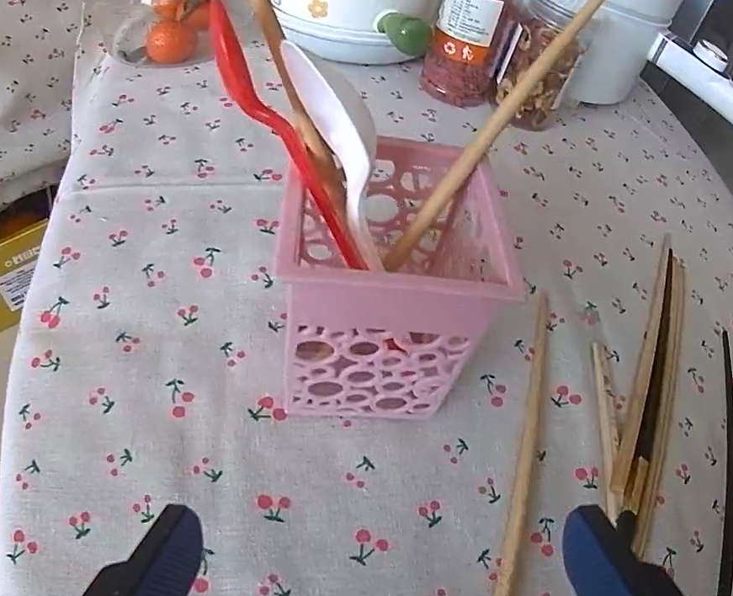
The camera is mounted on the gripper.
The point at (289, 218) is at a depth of 15.9 centimetres.
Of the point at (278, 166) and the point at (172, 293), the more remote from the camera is the point at (278, 166).
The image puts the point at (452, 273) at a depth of 21.2 centimetres.
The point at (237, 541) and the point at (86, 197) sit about 21.9 centimetres from each other.
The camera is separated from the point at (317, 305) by 16.1 centimetres.
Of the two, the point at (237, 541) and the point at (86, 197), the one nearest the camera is the point at (237, 541).
